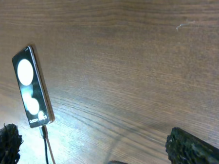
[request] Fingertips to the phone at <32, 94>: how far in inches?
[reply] The gap between the jaw tips and the phone at <32, 94> is about 10.4 inches.
